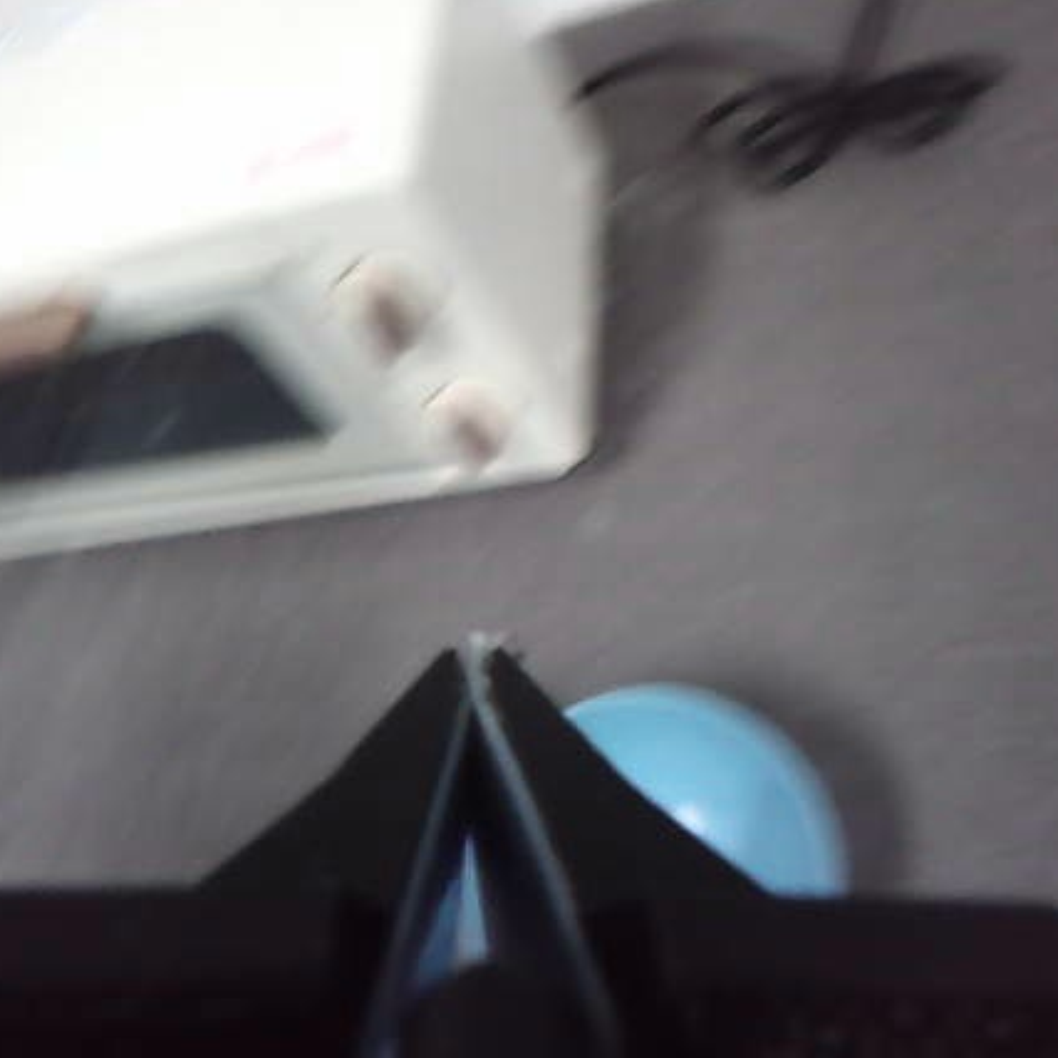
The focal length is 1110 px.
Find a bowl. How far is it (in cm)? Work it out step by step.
Pixel: (719, 794)
Edges: (616, 689), (848, 867)
Size in the image = sqrt((848 - 616)^2 + (867 - 689)^2) = 292 px
Real size: about 10.0 cm
Distance from the camera = focal length * real size / size in the image = 1110 * 10.0 / 292 = 38.0 cm
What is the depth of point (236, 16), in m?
0.47
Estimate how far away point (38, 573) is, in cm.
62.6
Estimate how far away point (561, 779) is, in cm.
9.5
